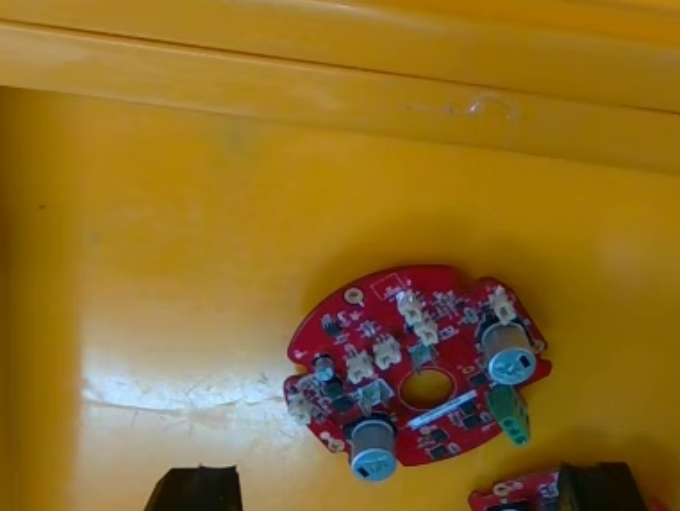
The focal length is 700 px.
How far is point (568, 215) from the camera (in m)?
0.241
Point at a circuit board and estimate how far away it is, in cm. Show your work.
Position in the image: (354, 354)
Edge pixels: (288, 406), (532, 325)
Apparent span = √((532 - 288)² + (406 - 325)²) = 257 px
Real span ≈ 9.0 cm
Depth = focal length × real span / apparent span = 700 × 9.0 / 257 = 24.5 cm
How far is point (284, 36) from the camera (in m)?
0.160
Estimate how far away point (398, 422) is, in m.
0.260
